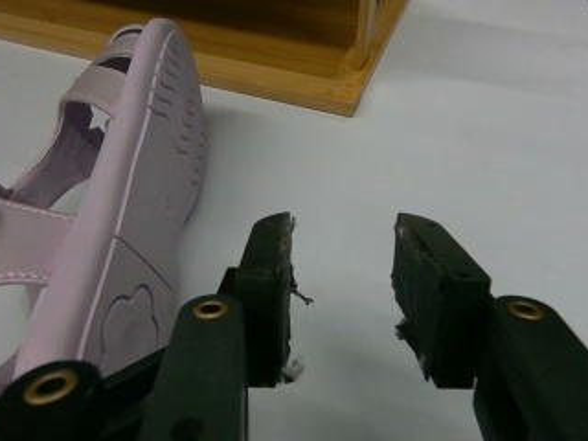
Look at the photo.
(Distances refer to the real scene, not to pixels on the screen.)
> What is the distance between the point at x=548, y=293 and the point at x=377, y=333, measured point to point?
about 7 cm
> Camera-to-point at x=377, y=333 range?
about 15 cm
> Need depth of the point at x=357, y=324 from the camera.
about 15 cm
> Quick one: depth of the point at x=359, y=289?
about 16 cm
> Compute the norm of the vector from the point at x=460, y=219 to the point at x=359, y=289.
about 6 cm
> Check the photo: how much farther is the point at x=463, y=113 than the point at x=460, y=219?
about 5 cm
